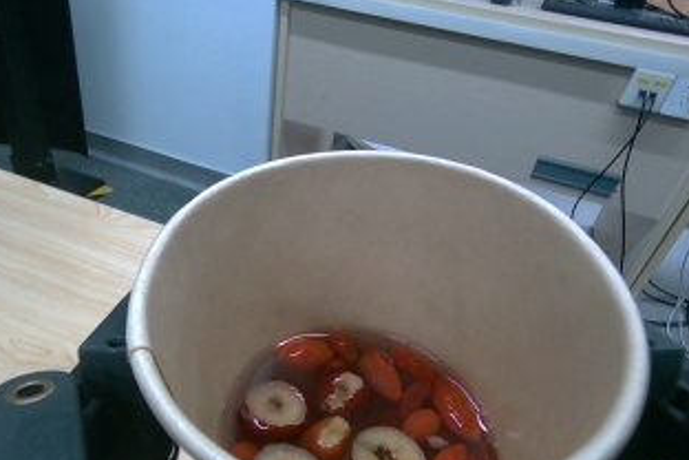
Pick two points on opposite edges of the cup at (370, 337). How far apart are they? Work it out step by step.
Real span ≈ 7.2 cm
Endpoints: (126, 337), (643, 337)
Span in the image = 643 − 126 = 517 px
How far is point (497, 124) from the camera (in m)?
1.289
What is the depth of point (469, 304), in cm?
11.4
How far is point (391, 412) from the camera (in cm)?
11.2
